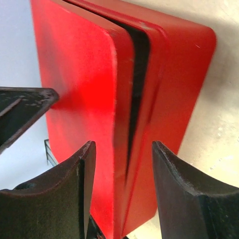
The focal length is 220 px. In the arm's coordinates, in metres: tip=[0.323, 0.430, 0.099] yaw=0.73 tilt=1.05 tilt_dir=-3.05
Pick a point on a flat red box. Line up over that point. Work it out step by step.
Flat red box: at (80, 75)
Spot straight below the gripper: (197, 121)
Offset right in the image ≈ -0.051 m
Offset up in the image ≈ 0.043 m
Image right, in the arm's axes = (cos(yaw), sin(yaw)) = (cos(0.73), sin(0.73)) = (0.745, 0.667)
Image up, in the arm's axes = (-sin(yaw), cos(yaw)) = (-0.667, 0.745)
Move = offset right * image right + offset up * image up = -0.051 * (0.745, 0.667) + 0.043 * (-0.667, 0.745) = (-0.067, -0.002) m
Goal = tip + move = (0.323, 0.430) + (-0.067, -0.002) = (0.256, 0.428) m
Length of the move = sqrt((-0.067)^2 + (-0.002)^2) = 0.067 m
Already lined up (within 0.02 m)? 0.067 >= 0.02, so no
